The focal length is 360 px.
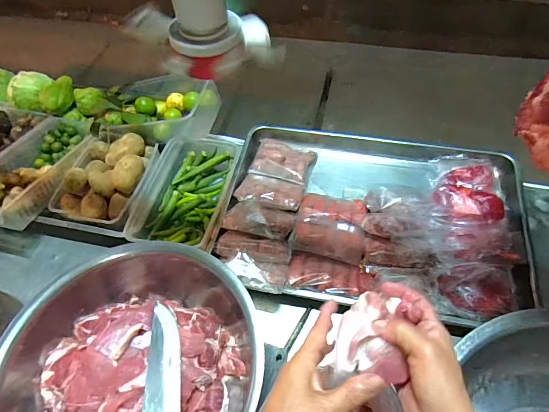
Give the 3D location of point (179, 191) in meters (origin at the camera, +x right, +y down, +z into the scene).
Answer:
(-0.200, -0.032, 0.780)

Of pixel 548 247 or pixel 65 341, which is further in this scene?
pixel 548 247

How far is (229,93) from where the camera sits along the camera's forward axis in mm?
1851

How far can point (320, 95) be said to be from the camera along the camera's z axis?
6.742 feet

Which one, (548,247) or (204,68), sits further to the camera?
(548,247)

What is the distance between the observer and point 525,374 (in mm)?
544

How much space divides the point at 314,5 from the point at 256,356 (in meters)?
2.566

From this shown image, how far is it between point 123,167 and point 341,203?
1.410ft

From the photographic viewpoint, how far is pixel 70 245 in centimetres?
75.7

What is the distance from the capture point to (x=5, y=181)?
73.8 cm

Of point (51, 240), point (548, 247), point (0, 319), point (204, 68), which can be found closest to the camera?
point (204, 68)

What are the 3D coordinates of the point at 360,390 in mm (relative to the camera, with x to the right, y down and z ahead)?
(71, 152, 296)

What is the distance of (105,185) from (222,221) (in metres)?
0.251

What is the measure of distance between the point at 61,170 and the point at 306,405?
2.300 feet

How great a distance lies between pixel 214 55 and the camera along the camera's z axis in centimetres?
40.5

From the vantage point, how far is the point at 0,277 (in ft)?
2.346

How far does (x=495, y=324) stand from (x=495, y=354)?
0.113 m

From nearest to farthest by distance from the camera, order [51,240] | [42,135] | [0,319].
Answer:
1. [0,319]
2. [51,240]
3. [42,135]

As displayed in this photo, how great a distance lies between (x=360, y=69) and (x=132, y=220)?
1.675 metres

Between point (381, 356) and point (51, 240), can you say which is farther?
point (51, 240)

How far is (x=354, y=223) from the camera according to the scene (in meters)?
0.679

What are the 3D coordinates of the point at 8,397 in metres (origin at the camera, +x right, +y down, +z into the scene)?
(-0.405, 0.291, 0.580)

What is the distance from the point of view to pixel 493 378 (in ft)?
1.801
